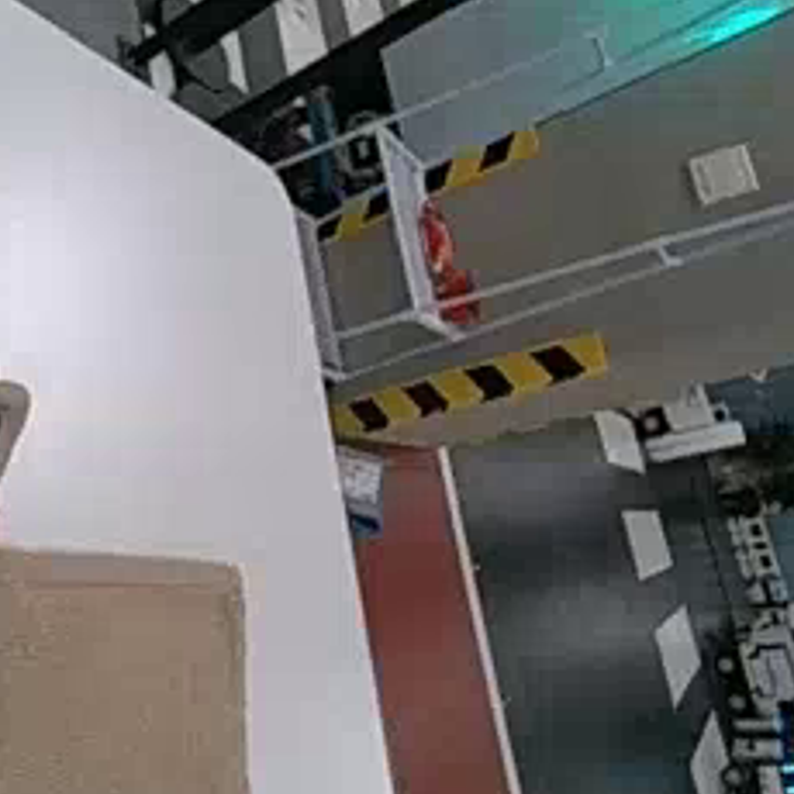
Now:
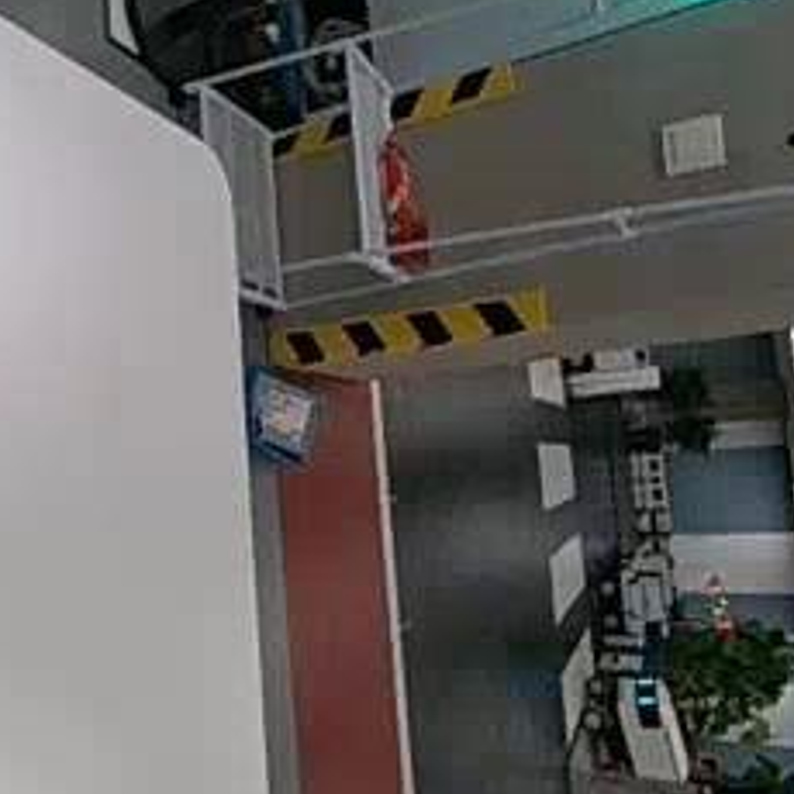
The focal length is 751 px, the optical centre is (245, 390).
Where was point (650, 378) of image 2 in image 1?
[734, 434]
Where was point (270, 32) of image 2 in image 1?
[305, 132]
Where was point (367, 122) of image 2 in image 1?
[403, 194]
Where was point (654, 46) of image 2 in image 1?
[668, 90]
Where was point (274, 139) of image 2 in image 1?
[318, 225]
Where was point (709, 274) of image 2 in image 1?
[763, 292]
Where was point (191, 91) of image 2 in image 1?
hidden
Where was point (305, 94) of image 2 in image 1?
[342, 181]
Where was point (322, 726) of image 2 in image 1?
out of view
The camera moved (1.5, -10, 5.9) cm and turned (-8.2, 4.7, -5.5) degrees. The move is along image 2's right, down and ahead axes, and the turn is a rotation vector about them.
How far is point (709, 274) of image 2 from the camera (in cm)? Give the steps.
In image 1: (763, 292)
Lens distortion: small
Without the rotation = (763, 292) rotated by (8.2, -4.7, 5.5) degrees = (699, 235)
Parallax in y = 235 - 274 = -39 px
Pixels from centre = 235 - 390 = -155 px
Depth = (focal length * move down - pixels from centre * move ahead) / parallax = (751 * (-10) - (-155) * 5.9) / (-39) = (-7510 - (-914.5)) / (-39) = -6595.5 / (-39) = 169.1 cm
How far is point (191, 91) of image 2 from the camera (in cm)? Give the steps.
In image 1: hidden, so can't triangulate
Depth by eye ~ 195.8 cm
